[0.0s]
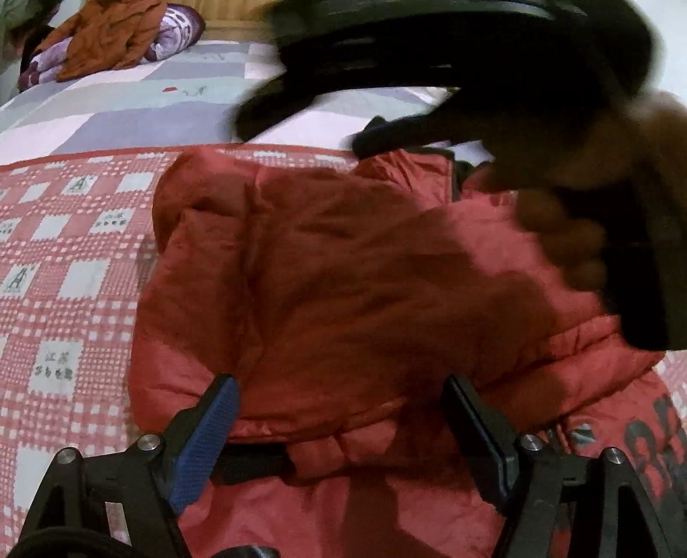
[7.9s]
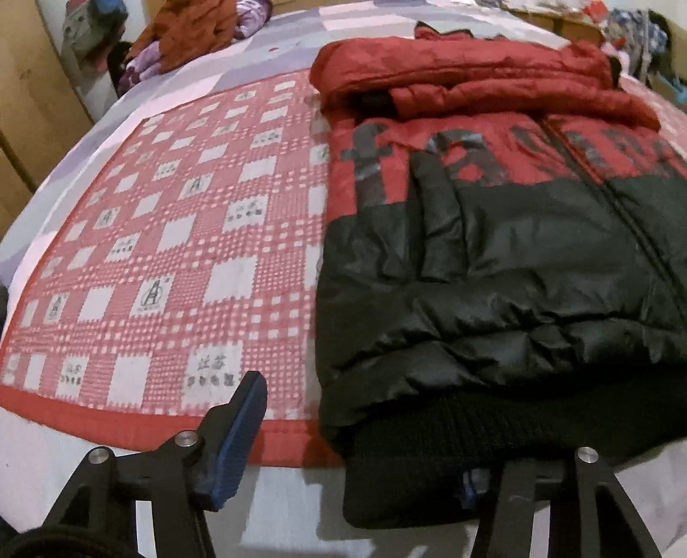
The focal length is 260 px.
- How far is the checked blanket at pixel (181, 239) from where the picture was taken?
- 207 millimetres
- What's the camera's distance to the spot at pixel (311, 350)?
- 145 millimetres
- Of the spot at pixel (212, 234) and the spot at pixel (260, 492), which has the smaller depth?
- The spot at pixel (260, 492)
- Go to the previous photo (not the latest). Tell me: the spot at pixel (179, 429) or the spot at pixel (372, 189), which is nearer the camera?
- The spot at pixel (179, 429)
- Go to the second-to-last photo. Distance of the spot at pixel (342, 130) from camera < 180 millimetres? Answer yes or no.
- No
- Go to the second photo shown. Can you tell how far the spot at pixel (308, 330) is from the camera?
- 151 millimetres
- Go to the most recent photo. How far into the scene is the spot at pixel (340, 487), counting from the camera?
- 106 millimetres
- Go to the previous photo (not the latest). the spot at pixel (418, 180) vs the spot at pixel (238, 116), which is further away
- The spot at pixel (418, 180)
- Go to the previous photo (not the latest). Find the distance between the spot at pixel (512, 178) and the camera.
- 79 millimetres
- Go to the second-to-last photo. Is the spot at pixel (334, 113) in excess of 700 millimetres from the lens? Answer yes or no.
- No
